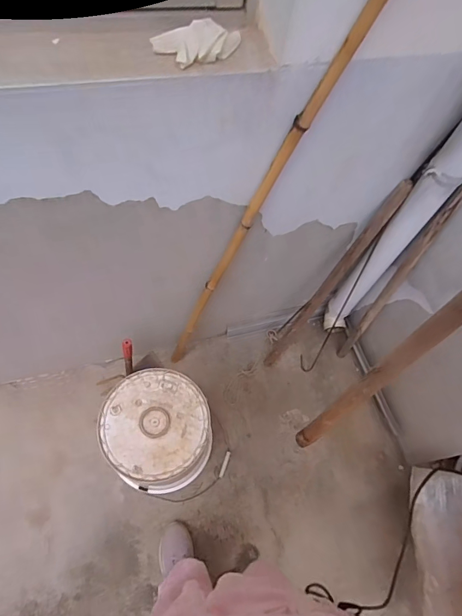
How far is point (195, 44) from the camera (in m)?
0.531
